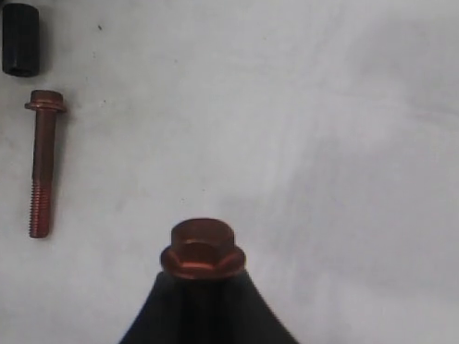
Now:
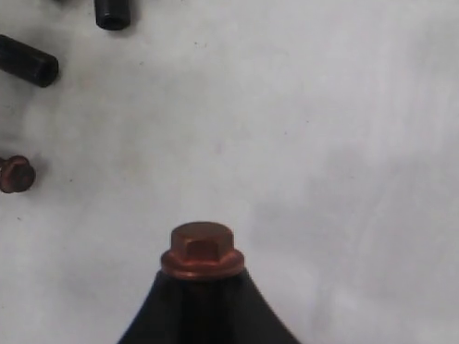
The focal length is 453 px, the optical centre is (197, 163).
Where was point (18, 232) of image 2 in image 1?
out of view
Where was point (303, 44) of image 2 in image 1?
[206, 115]
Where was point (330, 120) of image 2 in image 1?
[225, 189]
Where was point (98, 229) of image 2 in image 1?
out of view
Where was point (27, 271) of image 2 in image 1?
out of view
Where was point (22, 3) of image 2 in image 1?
out of view
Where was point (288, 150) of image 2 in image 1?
[184, 214]
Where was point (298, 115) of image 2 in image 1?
[196, 181]
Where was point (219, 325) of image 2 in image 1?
on the gripper
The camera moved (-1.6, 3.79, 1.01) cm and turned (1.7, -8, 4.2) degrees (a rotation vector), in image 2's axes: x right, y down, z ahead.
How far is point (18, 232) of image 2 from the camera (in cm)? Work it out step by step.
Match in image 1: out of view, so can't triangulate
Depth ≈ 23.9 cm
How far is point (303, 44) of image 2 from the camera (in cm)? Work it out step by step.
Match in image 1: (206, 115)
Lens distortion: small
Corrected for the turn = (206, 115) rotated by (-1.7, 8, -4.2) degrees = (267, 125)
Disparity in y = 125 - 44 = 81 px
Pixels from centre = 125 - 163 = -38 px
Depth = (focal length · move down - pixels from centre · move ahead) / disparity = (453 · 3.79 - (-38) · 1.01) / 81 = (1716.87 - (-38.38)) / 81 = 1755.25 / 81 = 21.7 cm
